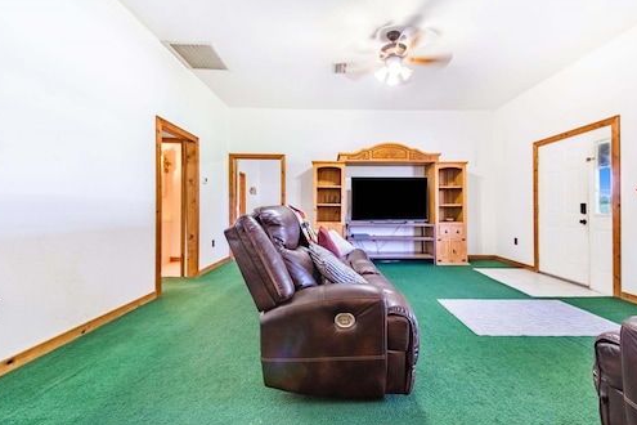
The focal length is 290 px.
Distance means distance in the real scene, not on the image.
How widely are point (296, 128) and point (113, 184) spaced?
3.29 metres

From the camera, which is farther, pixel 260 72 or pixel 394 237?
pixel 394 237

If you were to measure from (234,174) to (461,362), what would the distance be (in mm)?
4698

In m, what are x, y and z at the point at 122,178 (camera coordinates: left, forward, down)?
(1.75, 2.75, -0.30)

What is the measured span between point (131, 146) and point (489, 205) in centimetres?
552

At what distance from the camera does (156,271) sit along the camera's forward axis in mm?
3210

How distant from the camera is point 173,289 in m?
3.55

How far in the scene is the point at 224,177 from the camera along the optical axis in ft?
16.9

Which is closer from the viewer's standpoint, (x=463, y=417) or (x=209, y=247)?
(x=463, y=417)

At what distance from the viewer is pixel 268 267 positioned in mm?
1403

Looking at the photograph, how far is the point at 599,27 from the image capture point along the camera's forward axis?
2757 mm

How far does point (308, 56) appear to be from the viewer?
3.42m

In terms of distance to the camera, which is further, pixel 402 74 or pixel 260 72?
pixel 260 72

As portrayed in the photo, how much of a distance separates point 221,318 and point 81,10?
2.61m

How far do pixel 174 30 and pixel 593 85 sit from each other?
181 inches

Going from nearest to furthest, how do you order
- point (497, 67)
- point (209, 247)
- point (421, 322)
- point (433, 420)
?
point (433, 420) → point (421, 322) → point (497, 67) → point (209, 247)

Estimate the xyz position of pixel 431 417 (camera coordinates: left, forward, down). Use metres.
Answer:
(-0.53, 1.29, 0.95)

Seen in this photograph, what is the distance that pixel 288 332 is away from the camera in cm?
137

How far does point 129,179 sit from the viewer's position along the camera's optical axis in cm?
282

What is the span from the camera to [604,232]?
3.16 metres

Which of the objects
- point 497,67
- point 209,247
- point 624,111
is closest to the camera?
point 624,111

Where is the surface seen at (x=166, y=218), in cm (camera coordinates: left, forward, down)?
(263, 527, 11)

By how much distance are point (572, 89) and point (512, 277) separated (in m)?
2.50
